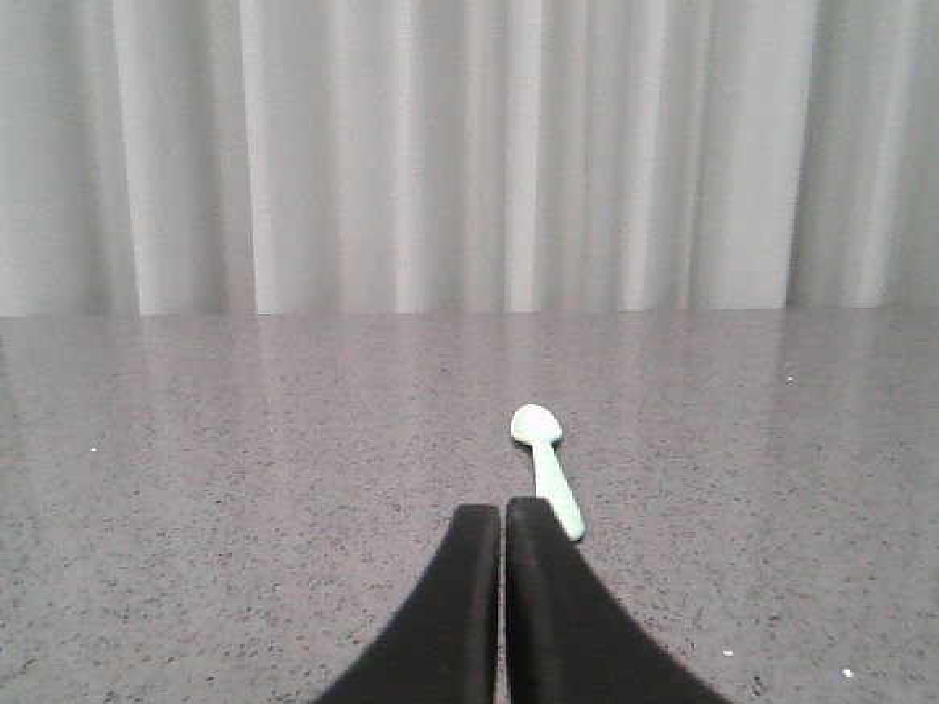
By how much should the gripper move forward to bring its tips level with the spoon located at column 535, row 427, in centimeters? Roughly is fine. The spoon located at column 535, row 427: 35 centimeters.
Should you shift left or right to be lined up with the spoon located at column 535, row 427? Pretty sure it's right.
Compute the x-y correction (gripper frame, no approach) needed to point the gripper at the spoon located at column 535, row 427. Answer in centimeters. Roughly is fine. You'd move 3 centimeters right and 16 centimeters down.
